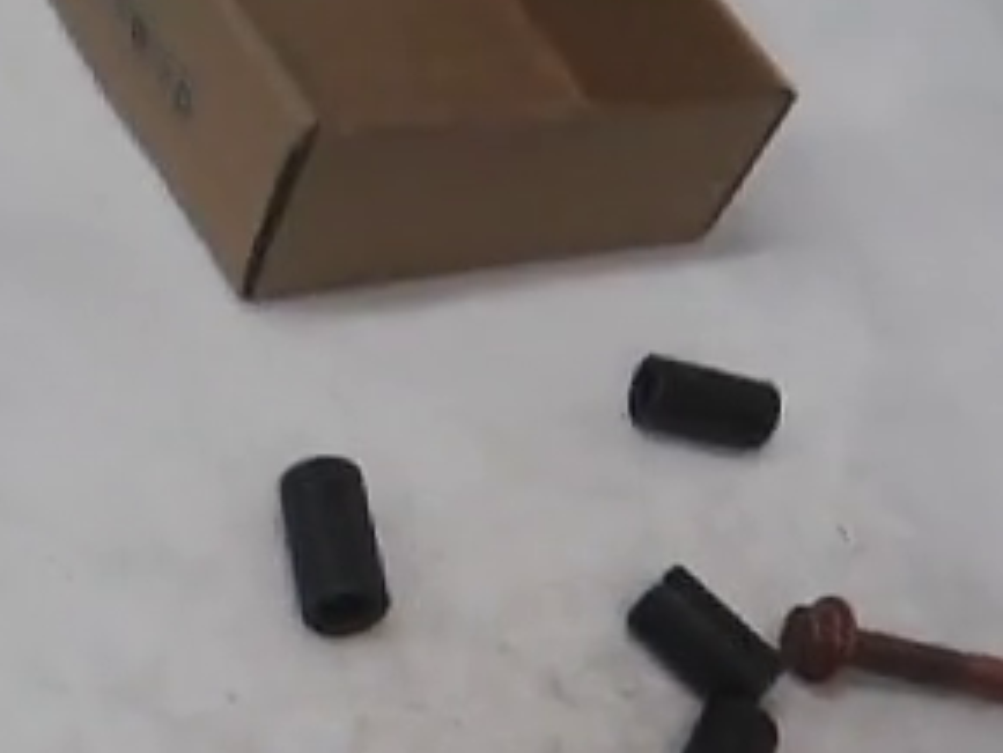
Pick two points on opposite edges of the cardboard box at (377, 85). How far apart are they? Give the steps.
True span ≈ 16.0 cm
Opposite edges: (102, 85), (786, 85)
Span in the image = 786 - 102 = 684 px
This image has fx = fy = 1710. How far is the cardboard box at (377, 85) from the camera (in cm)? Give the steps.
Distance = focal length * true span / span in the image = 1710 * 16.0 / 684 = 40.0 cm
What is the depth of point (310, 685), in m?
0.316
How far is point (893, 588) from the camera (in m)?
0.392
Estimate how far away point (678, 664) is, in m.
0.348
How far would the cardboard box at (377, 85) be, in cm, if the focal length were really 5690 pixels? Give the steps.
Distance = focal length * true span / span in the image = 5690 * 16.0 / 684 = 133.1 cm
